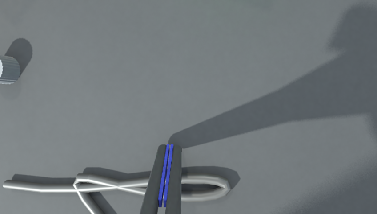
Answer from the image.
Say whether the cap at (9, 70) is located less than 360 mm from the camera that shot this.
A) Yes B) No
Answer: A
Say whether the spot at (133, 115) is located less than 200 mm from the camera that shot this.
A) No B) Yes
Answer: B
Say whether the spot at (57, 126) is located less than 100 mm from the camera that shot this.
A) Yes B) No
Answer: B
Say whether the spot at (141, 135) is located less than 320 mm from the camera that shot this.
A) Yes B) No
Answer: A
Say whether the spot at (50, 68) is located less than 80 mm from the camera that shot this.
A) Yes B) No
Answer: B
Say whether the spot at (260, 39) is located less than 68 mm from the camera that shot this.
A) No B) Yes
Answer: A
